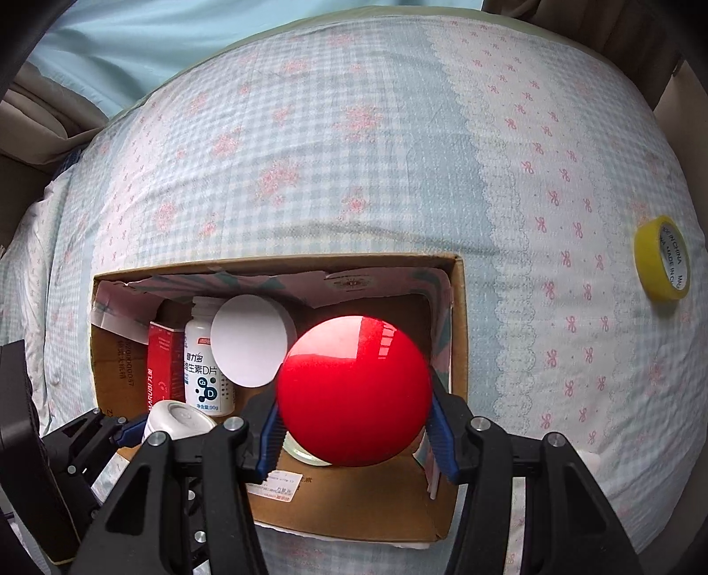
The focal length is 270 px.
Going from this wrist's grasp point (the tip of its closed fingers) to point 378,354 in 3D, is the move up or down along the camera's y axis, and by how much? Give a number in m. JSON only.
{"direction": "up", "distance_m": 0.020}

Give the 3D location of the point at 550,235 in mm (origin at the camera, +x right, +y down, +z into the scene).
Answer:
(178, -61, 194)

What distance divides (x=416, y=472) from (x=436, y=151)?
276 mm

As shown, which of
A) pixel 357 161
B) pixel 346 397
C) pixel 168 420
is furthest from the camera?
pixel 357 161

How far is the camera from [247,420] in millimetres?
78

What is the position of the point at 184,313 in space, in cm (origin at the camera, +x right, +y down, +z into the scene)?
(-17.9, 1.2, 24.5)

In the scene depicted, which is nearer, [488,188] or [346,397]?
[346,397]

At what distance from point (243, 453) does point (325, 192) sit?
0.727ft

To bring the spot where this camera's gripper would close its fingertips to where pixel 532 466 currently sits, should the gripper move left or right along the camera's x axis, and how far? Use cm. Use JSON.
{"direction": "right", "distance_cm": 5.3}

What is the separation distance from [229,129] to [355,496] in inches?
15.93

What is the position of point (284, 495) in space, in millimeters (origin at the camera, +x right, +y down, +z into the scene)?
(-49, 135, 150)

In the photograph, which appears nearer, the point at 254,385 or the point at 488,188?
the point at 254,385

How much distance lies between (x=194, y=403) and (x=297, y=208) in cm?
19.9

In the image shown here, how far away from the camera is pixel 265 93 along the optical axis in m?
0.263

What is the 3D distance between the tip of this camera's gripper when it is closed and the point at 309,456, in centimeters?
10.0

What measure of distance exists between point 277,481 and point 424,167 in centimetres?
28.9

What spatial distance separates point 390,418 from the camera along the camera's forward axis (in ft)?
0.258

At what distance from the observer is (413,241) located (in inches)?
8.48

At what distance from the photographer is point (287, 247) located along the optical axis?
0.235 metres

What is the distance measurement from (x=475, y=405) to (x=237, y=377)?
0.628 ft

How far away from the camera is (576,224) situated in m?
0.189

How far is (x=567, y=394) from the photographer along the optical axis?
18.2 cm

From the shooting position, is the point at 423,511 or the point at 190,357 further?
the point at 190,357

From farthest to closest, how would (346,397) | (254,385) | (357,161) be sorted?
(357,161)
(254,385)
(346,397)

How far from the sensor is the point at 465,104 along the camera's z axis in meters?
0.217

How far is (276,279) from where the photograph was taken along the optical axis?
0.494 feet

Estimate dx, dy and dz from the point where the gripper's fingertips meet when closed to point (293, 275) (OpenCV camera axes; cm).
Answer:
(-3.4, -5.1, 1.6)
